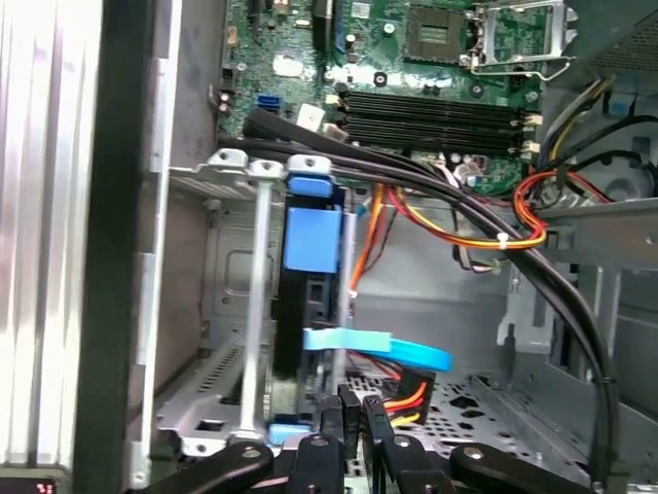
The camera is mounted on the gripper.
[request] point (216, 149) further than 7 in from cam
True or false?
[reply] true
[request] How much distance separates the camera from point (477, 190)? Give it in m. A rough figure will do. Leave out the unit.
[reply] 0.31
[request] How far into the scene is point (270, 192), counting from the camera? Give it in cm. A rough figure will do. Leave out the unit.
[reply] 17
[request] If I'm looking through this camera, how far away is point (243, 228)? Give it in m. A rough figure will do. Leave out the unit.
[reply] 0.32
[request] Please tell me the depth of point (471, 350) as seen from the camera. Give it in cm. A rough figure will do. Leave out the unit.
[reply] 33
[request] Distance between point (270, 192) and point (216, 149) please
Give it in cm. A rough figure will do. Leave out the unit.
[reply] 15
